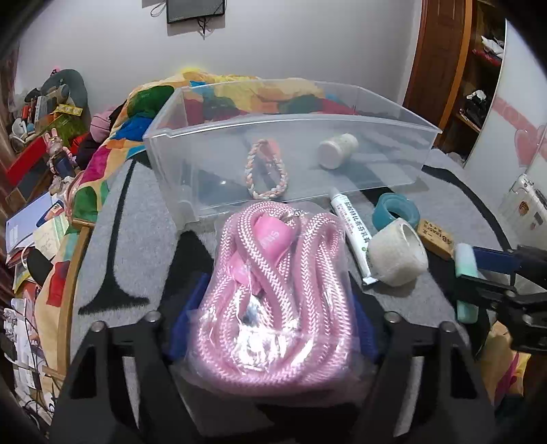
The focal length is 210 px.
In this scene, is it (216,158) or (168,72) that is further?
(168,72)

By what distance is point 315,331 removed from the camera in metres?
0.07

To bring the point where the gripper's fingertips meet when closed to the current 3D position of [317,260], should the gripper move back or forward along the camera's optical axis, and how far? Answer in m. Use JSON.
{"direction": "back", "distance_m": 0.028}

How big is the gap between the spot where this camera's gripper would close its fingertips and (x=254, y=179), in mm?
65

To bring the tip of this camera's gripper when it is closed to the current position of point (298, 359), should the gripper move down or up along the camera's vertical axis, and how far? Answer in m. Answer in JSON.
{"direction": "down", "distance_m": 0.018}

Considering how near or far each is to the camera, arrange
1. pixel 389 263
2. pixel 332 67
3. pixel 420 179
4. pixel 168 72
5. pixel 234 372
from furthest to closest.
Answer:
pixel 332 67 → pixel 168 72 → pixel 420 179 → pixel 389 263 → pixel 234 372

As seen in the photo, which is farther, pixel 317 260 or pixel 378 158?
pixel 378 158

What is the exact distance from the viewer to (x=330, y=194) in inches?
6.70

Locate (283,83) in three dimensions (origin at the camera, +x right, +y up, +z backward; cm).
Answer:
(1.3, 17.3, -22.3)

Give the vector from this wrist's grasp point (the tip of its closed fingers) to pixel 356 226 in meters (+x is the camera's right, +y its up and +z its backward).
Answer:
(0.057, 0.031, -0.005)

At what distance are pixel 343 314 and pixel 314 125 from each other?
0.353 feet

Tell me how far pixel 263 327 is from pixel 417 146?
200mm

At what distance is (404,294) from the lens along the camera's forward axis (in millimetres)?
112

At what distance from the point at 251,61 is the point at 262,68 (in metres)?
0.11

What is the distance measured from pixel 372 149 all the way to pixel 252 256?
126 mm

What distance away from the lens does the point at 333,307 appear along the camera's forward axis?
0.08 metres

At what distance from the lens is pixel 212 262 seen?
12.8 centimetres

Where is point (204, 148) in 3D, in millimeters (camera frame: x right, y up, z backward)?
(-39, 42, -110)

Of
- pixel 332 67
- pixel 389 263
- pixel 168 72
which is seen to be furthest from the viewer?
pixel 332 67

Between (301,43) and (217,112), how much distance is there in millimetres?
1654

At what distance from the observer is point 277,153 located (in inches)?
5.10

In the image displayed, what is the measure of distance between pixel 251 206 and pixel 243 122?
0.05 m

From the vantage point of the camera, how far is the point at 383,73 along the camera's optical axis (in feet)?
5.10

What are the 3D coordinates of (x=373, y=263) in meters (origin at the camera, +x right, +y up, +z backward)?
(0.059, -0.025, -0.112)

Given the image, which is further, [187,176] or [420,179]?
[420,179]

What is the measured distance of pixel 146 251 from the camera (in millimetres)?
130

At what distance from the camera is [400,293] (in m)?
0.11
